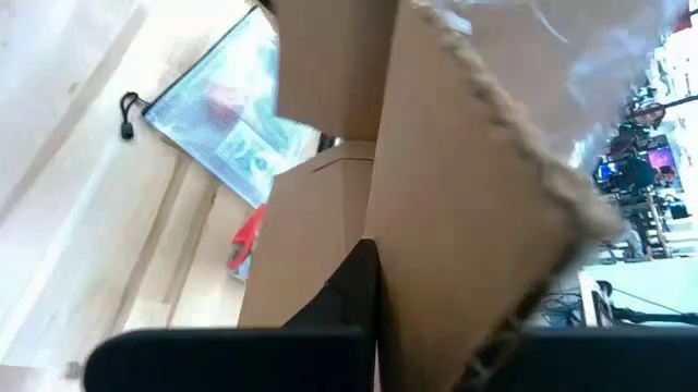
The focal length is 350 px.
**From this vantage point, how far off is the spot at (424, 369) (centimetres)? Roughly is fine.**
~7 cm

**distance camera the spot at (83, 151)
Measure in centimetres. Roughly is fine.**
~36 cm

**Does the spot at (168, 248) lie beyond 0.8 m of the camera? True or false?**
false

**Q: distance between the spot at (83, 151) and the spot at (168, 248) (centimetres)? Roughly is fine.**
~13 cm

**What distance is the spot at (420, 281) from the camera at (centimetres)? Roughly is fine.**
~7 cm

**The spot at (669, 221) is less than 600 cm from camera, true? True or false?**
true

